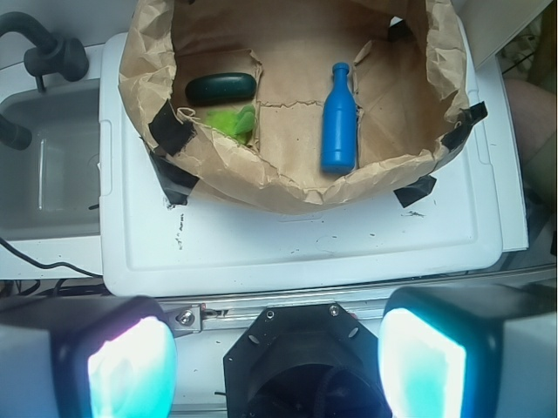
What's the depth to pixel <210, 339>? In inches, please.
11.0 inches
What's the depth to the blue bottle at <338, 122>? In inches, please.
10.6 inches
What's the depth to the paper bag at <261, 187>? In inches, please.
6.7 inches
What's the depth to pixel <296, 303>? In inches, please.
10.9 inches
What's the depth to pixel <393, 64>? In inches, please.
11.5 inches
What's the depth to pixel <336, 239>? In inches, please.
11.1 inches
